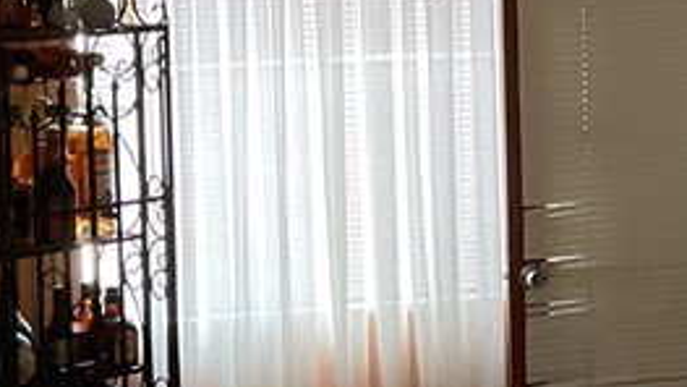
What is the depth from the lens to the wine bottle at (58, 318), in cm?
503.7
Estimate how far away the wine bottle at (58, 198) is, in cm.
500.7
